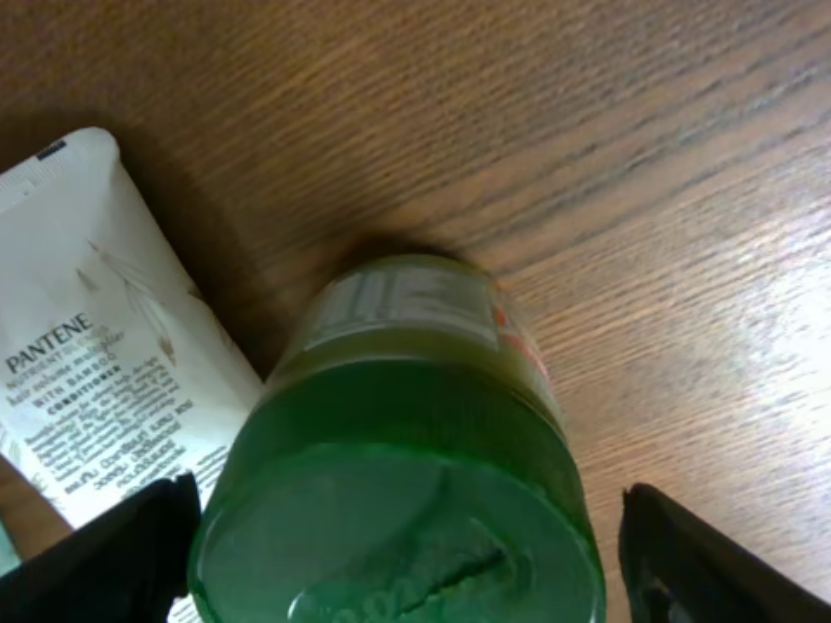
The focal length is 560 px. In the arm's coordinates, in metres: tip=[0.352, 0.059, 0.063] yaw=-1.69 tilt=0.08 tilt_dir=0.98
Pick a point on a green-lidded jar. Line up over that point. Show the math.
Green-lidded jar: at (393, 513)
Going straight down, the gripper lands at: (393, 515)
Error right in the image ≈ 0.001 m
Error up in the image ≈ 0.012 m
Image right, in the arm's axes = (cos(yaw), sin(yaw)) = (cos(-1.69), sin(-1.69)) = (-0.119, -0.993)
Image up, in the arm's axes = (-sin(yaw), cos(yaw)) = (0.993, -0.119)
Move = error right × image right + error up × image up = 0.001 × (-0.119, -0.993) + 0.012 × (0.993, -0.119) = (0.012, -0.002) m
Goal = tip + move = (0.352, 0.059) + (0.012, -0.002) = (0.364, 0.057) m
Length of the move = √(0.012² + (-0.002)²) = 0.012 m
Already lined up (within 0.02 m)? 0.012 < 0.02, so yes
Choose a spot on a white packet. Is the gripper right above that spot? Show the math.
White packet: at (32, 301)
Going straight down, the gripper lands at: (393, 515)
Error right in the image ≈ -0.094 m
Error up in the image ≈ 0.017 m
Image right, in the arm's axes = (cos(yaw), sin(yaw)) = (cos(-1.69), sin(-1.69)) = (-0.119, -0.993)
Image up, in the arm's axes = (-sin(yaw), cos(yaw)) = (0.993, -0.119)
Move = error right × image right + error up × image up = -0.094 × (-0.119, -0.993) + 0.017 × (0.993, -0.119) = (0.028, 0.091) m
Goal = tip + move = (0.352, 0.059) + (0.028, 0.091) = (0.380, 0.150) m
Length of the move = √(0.028² + 0.091²) = 0.095 m
Lined up (within 0.02 m)? 0.095 ≥ 0.02, so no
